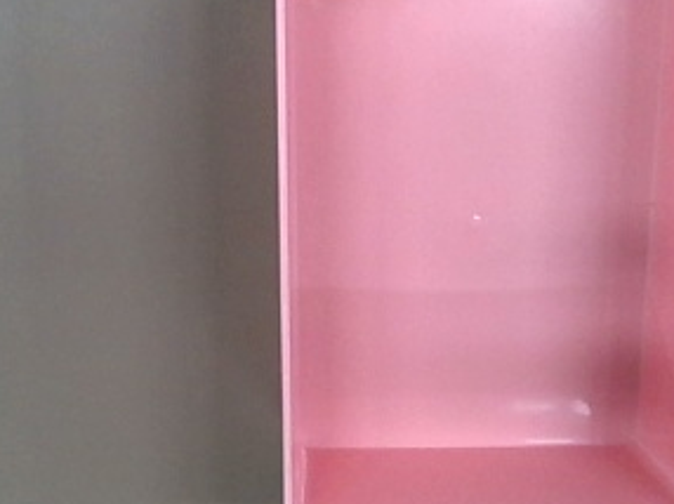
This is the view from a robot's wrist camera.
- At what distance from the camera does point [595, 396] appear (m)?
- approximately 0.612 m
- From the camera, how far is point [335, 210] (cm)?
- approximately 57.0 cm
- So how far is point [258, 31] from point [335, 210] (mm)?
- approximately 119 mm
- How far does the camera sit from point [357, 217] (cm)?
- approximately 57.2 cm
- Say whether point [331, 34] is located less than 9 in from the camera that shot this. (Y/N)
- N
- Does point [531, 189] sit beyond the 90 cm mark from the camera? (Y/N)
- N
